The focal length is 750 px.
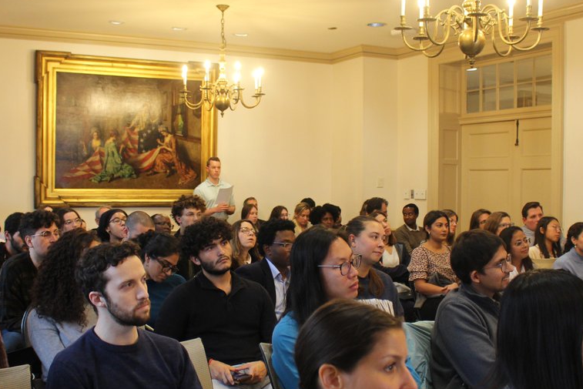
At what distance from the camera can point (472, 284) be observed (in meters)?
3.10

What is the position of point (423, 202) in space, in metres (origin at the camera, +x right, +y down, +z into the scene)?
(1.80, 0.11, 10.25)

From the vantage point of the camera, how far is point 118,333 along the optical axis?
2497 mm

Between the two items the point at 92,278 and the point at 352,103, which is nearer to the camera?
the point at 92,278

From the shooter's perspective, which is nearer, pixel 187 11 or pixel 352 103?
pixel 187 11

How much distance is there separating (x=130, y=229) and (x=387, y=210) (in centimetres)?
494

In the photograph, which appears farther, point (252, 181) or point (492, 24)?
point (252, 181)

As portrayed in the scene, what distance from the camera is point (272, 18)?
8855 millimetres

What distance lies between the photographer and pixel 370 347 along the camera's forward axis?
4.97 ft

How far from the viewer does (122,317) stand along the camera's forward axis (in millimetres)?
2489

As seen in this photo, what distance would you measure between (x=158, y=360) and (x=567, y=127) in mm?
6816

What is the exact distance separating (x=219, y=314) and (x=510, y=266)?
141cm

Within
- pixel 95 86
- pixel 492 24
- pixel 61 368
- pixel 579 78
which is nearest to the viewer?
pixel 61 368

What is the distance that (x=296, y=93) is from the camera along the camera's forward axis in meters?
11.0

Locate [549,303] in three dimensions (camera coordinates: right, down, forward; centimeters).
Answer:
(66, 28, 193)

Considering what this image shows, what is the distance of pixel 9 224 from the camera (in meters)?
5.25

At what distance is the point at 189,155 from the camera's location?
10.3 meters

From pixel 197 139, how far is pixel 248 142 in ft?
2.52

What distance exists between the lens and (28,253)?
4045 millimetres

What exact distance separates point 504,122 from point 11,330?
7.30m

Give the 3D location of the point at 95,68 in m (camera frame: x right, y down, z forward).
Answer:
(-2.51, -1.62, 9.70)

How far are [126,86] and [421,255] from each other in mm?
5642

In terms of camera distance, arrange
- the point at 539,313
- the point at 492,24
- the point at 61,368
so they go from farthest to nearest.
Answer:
the point at 492,24
the point at 61,368
the point at 539,313
